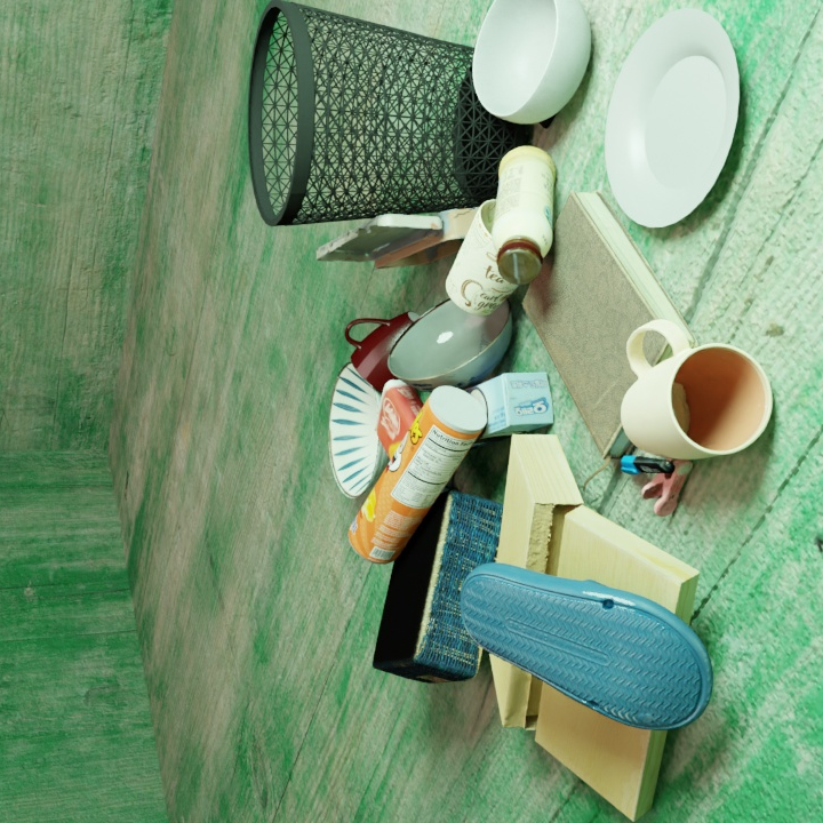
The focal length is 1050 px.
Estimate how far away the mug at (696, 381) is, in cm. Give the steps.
Edge pixels: (622, 398), (773, 398)
Real size ≈ 11.5 cm
Size in pixels = 773 - 622 = 151 px
Distance = focal length × real size / size in pixels = 1050 × 11.5 / 151 = 80.0 cm
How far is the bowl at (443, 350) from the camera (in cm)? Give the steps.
Edge pixels: (392, 347), (509, 346)
Real size ≈ 12.5 cm
Size in pixels = √((509 - 392)² + (347 - 346)²) = 117 px
Distance = focal length × real size / size in pixels = 1050 × 12.5 / 117 = 112.2 cm
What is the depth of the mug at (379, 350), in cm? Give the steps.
Edge pixels: (379, 318), (379, 389)
Real size ≈ 8.7 cm
Size in pixels = 389 - 318 = 71 px
Distance = focal length × real size / size in pixels = 1050 × 8.7 / 71 = 128.7 cm
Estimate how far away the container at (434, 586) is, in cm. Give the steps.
Edge pixels: (462, 493), (422, 682)
Real size ≈ 20.6 cm
Size in pixels = √((462 - 422)² + (682 - 493)²) = 193 px
Distance = focal length × real size / size in pixels = 1050 × 20.6 / 193 = 112.1 cm
